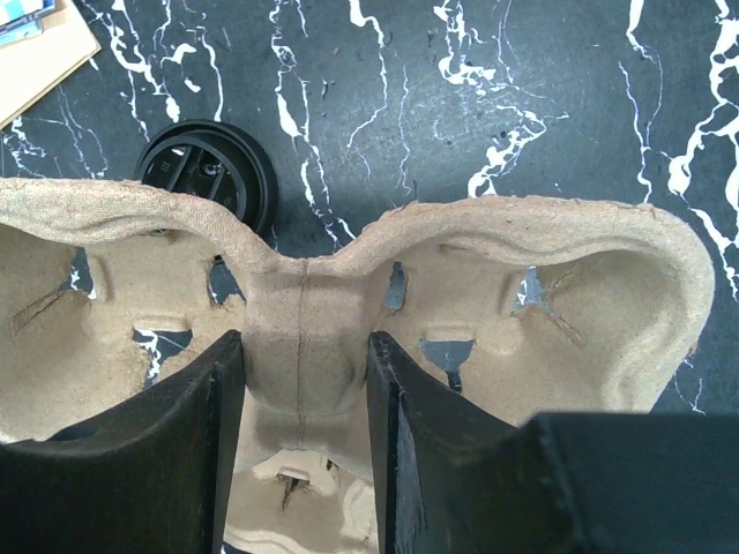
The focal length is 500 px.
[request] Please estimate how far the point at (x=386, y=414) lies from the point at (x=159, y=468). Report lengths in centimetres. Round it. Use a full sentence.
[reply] Going straight from the point at (x=386, y=414) to the point at (x=159, y=468) covers 4 centimetres.
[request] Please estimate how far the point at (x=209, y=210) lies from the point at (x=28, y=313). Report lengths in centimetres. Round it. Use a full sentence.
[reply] Going straight from the point at (x=209, y=210) to the point at (x=28, y=313) covers 8 centimetres.
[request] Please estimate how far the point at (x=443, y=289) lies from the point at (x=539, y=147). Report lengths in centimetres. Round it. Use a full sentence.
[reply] Going straight from the point at (x=443, y=289) to the point at (x=539, y=147) covers 18 centimetres.
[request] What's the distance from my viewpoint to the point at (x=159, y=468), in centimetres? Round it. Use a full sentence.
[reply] The point at (x=159, y=468) appears at a camera distance of 6 centimetres.
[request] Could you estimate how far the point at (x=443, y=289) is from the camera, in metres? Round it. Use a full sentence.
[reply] The range from the camera to the point at (x=443, y=289) is 0.15 metres.
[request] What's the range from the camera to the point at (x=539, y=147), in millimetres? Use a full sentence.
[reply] The point at (x=539, y=147) has a depth from the camera of 294 millimetres.
